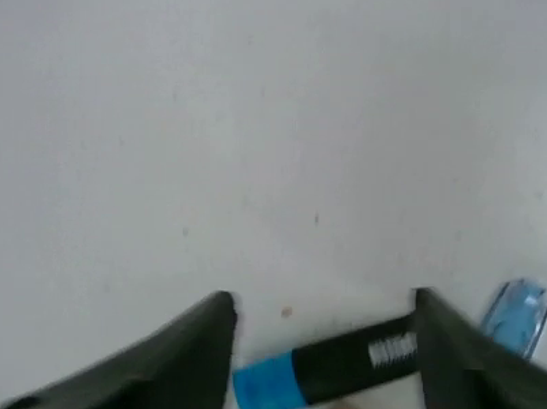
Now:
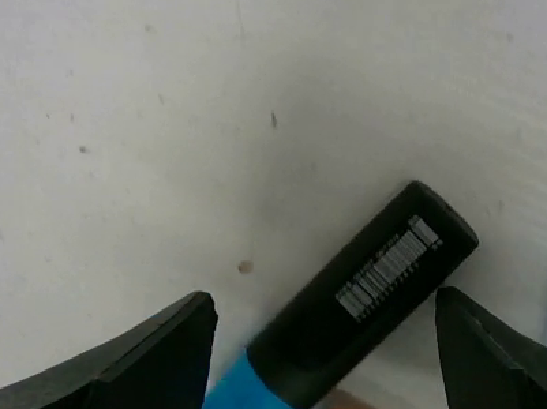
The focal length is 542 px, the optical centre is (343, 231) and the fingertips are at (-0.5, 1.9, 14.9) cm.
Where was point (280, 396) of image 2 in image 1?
[301, 388]
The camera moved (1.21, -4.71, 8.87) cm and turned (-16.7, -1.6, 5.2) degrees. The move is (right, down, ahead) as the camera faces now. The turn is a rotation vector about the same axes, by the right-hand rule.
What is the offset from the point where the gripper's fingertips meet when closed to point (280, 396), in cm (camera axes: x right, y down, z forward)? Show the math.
Match in image 1: (301, 388)
Lens distortion: small
With the camera's turn undone = (301, 388) rotated by (16.7, 1.6, -5.2) degrees = (324, 228)
Disparity in y = 228 - 396 = -168 px
Pixels from centre = 228 - 231 = -3 px
Depth = (focal length × move down - pixels from centre × move ahead) / disparity = (542 × (-4.71) - (-3) × 8.87) / (-168) = (-2552.82 - (-26.61)) / (-168) = -2526.21 / (-168) = 15.0 cm
Right of the camera = (x - centre x) × depth / focal length = (280 - 343) × 15.0 / 542 = -1.7 cm
Down from the camera = (y - centre y) × depth / focal length = (396 - 231) × 15.0 / 542 = 4.6 cm
Offset = (right, down, depth) - fingertips = (-1.7, 4.6, 15.0) - (-0.5, 1.9, 14.9) = (-1.2, 2.7, 0.1) cm
Would the fingertips close on that exact spot? maybe
